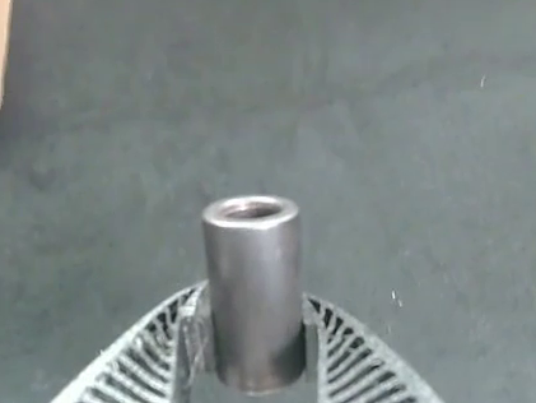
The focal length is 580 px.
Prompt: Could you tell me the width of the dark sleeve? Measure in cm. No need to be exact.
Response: 2

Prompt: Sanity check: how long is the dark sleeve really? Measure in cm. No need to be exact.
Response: 4

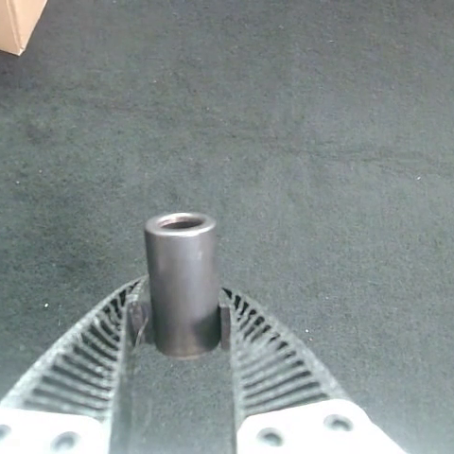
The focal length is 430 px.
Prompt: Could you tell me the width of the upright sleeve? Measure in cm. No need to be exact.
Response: 2

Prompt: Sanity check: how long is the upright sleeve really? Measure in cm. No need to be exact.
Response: 4

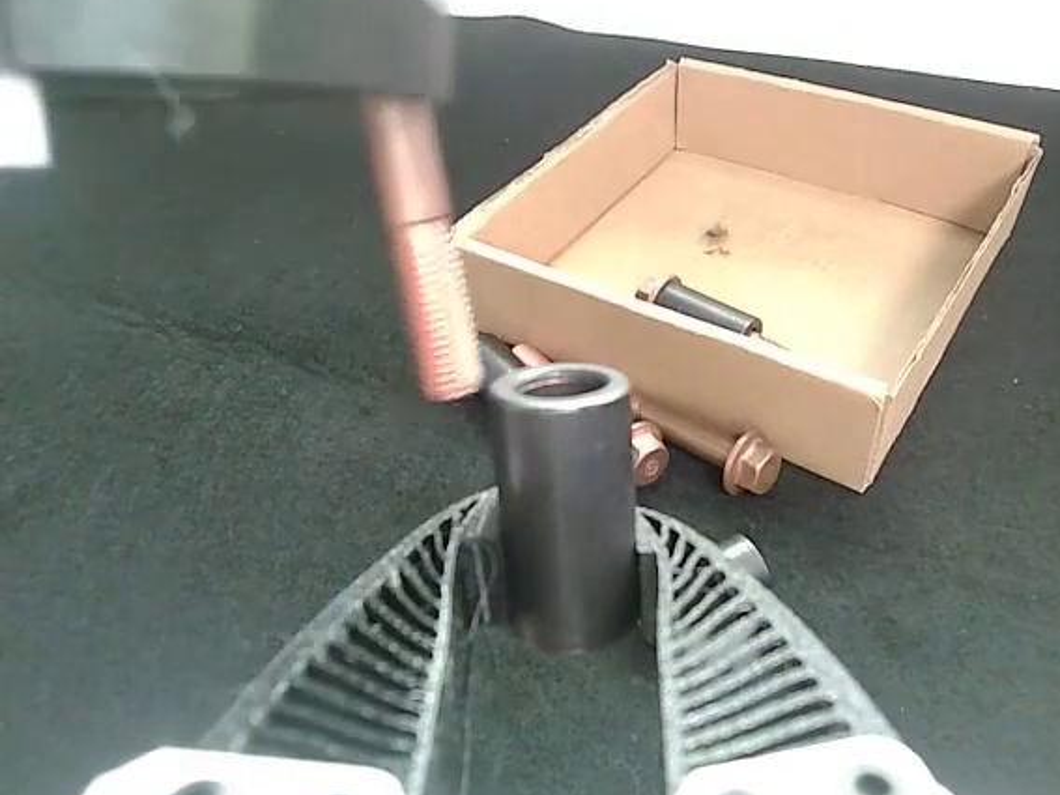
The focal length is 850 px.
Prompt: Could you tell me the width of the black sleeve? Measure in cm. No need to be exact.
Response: 2

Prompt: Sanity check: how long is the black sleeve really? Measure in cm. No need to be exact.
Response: 4

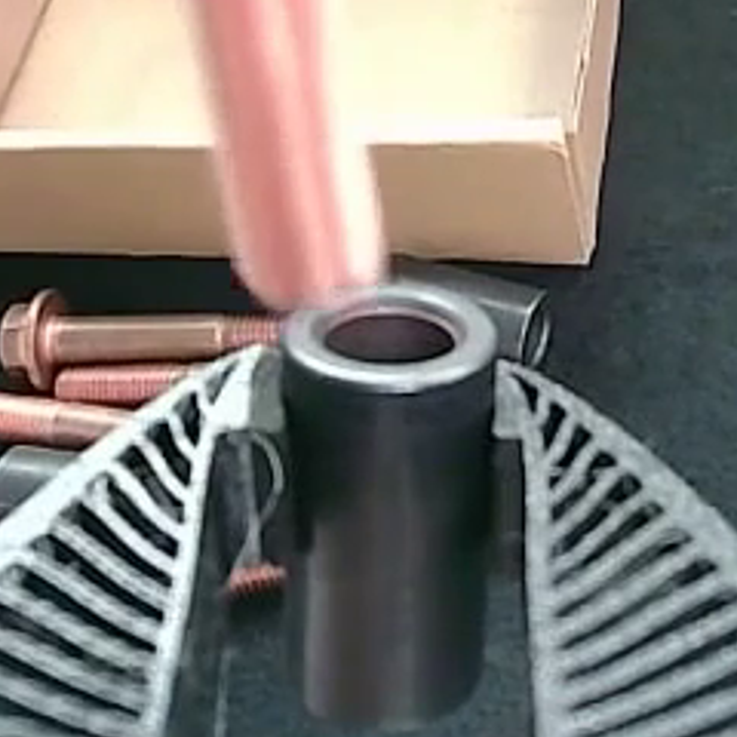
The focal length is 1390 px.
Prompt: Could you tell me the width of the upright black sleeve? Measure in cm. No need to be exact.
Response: 2

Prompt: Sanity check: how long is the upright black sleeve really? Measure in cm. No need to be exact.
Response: 4

